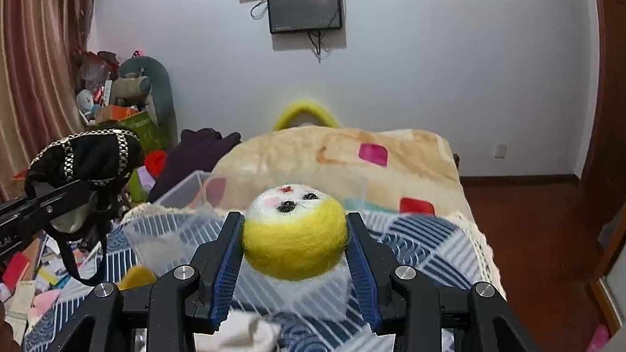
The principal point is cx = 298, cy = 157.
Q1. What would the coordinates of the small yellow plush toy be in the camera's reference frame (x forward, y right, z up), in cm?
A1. (10.5, 0.2, -2.7)

